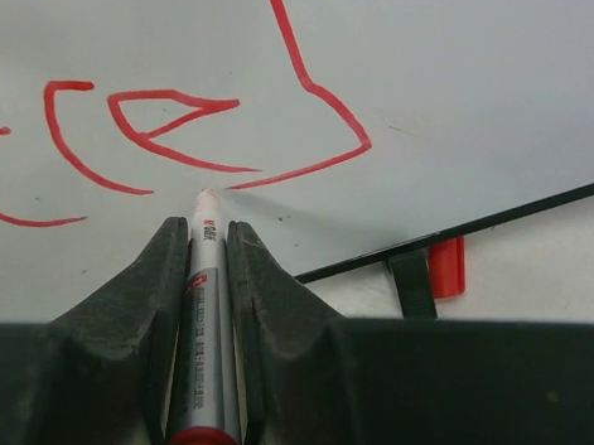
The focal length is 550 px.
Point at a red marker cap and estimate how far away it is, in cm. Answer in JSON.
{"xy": [447, 252], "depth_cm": 22.0}
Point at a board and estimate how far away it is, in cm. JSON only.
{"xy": [11, 48], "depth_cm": 16.7}
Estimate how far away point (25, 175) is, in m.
0.20
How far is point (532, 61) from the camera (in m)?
0.17
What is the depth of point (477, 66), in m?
0.17
